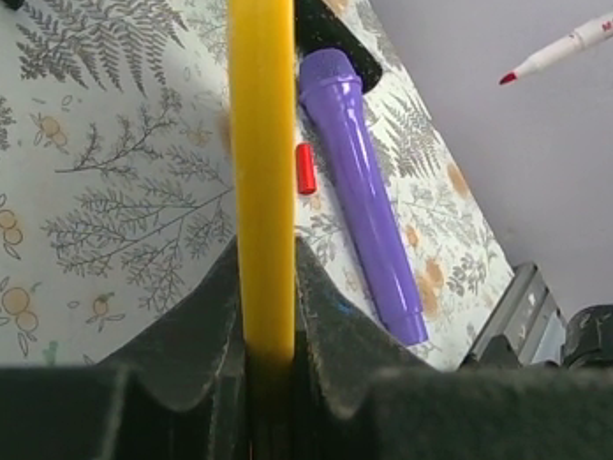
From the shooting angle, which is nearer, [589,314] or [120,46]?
[120,46]

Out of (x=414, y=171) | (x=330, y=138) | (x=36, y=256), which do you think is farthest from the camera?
(x=414, y=171)

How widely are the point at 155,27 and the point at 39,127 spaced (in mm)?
137

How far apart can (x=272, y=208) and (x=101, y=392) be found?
39 millimetres

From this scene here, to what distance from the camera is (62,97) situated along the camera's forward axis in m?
0.35

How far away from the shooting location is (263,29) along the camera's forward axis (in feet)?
0.21

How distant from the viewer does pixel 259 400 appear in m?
0.09

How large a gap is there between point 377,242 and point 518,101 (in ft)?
1.18

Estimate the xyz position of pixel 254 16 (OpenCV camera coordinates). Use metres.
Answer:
(-0.005, -0.021, 0.065)

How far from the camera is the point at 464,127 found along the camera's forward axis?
81.3cm

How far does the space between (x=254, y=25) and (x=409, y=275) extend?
45.9 centimetres

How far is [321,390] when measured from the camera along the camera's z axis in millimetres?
73

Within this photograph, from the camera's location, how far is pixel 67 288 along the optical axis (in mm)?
309

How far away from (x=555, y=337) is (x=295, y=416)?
768 mm

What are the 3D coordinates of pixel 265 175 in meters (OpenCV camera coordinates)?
(-0.004, -0.006, 0.073)

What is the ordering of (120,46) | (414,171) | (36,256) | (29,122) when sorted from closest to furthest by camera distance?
(36,256) < (29,122) < (120,46) < (414,171)

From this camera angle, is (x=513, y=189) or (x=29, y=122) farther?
(x=513, y=189)

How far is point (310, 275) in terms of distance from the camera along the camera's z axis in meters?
0.12

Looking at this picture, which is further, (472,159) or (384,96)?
(472,159)

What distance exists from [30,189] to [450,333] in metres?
0.39

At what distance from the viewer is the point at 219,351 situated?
88 mm

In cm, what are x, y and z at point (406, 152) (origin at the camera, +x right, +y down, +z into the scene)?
(9.7, -7.7, 67.9)

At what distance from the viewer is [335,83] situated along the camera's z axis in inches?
20.62
